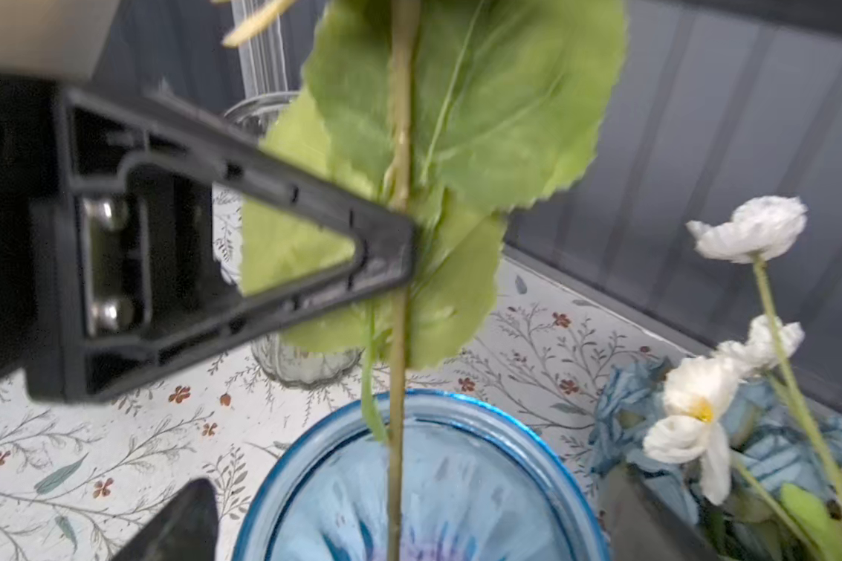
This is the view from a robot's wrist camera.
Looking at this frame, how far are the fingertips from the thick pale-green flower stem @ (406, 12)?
98mm.
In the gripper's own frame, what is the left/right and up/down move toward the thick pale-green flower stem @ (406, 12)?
Left: 1mm and up: 76mm.
